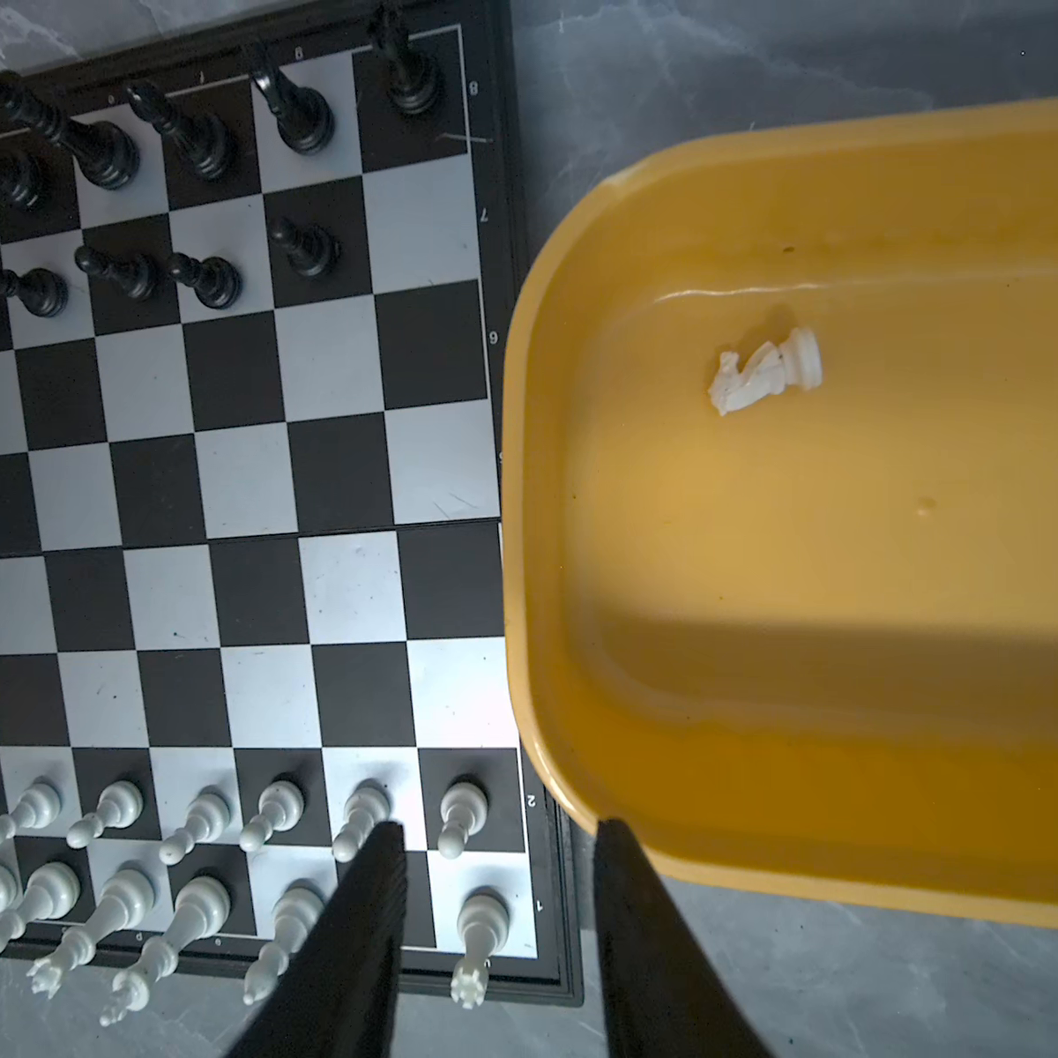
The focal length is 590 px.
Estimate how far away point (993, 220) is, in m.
0.156
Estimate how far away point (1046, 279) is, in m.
0.173
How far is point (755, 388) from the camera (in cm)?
18.3
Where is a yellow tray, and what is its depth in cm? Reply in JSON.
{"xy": [955, 549], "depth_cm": 18.4}
